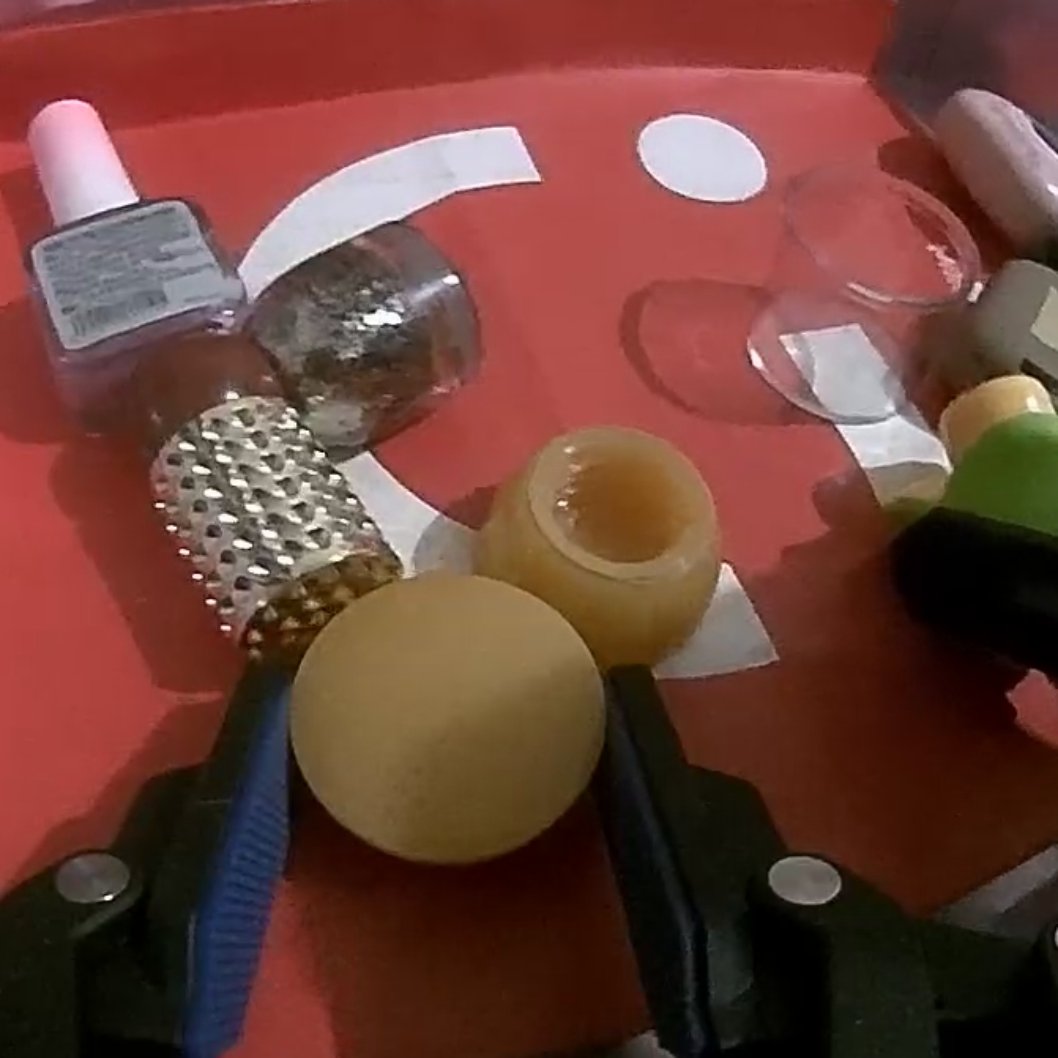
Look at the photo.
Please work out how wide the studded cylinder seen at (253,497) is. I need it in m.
0.024 meters
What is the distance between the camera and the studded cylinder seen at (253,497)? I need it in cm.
12.6 centimeters
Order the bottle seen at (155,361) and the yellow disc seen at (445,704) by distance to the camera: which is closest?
the yellow disc
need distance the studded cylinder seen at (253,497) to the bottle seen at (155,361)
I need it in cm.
3.2 centimeters
